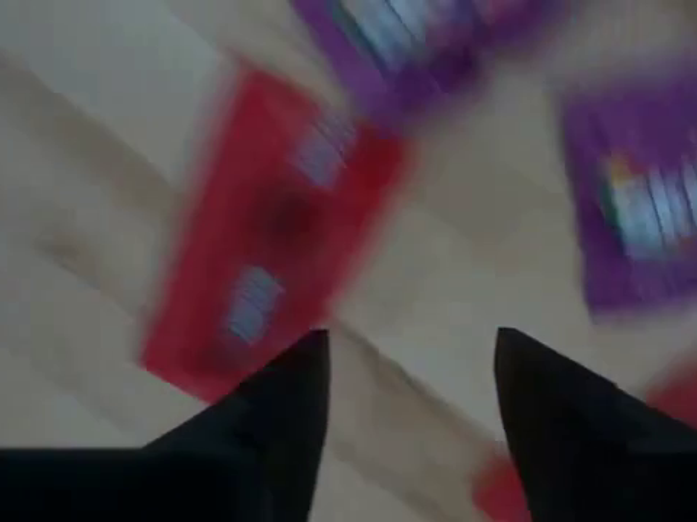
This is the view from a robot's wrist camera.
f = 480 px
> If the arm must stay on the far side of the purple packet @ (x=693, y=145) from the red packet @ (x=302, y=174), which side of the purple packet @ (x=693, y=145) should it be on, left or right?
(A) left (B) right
(B)
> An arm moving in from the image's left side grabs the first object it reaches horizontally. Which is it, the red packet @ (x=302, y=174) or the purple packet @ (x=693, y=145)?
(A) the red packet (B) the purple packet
(A)
